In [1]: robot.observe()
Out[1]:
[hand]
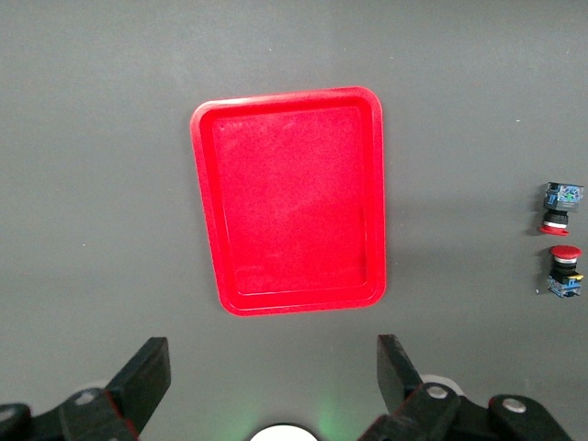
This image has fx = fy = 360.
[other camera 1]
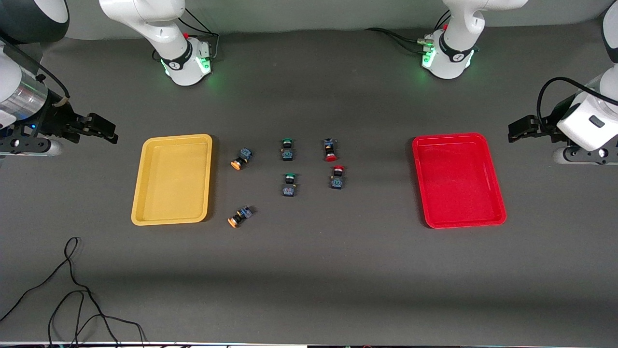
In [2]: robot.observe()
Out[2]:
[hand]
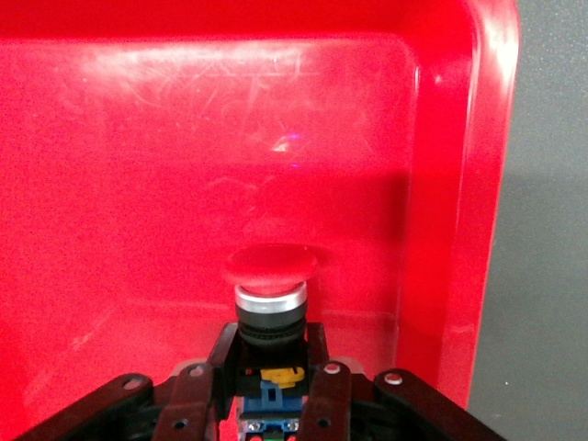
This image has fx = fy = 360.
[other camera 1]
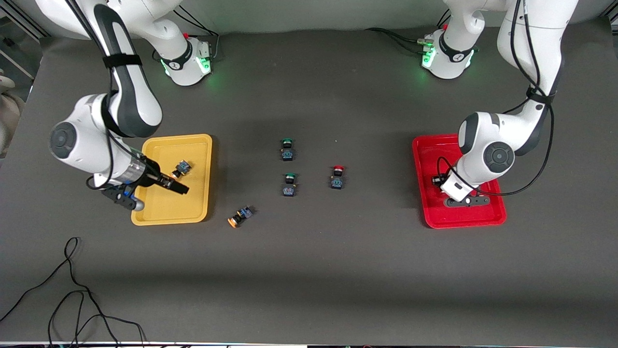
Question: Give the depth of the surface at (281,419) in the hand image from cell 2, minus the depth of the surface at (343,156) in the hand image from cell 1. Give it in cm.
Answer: -38.8 cm.

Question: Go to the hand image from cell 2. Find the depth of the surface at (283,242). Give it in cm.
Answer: 16.2 cm.

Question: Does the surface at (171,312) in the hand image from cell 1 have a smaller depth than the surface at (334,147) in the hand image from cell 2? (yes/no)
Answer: No.

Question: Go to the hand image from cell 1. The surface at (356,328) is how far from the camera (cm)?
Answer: 61.5 cm.

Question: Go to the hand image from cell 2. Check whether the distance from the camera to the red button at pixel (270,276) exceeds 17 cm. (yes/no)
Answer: No.

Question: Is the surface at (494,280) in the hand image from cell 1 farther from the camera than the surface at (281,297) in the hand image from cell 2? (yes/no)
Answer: Yes.

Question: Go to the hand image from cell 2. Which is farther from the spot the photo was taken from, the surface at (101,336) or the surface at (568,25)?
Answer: The surface at (101,336).

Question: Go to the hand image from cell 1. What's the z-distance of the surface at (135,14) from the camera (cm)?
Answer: 47.2 cm.

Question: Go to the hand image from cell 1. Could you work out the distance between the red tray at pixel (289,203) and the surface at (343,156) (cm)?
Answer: 10.7 cm.

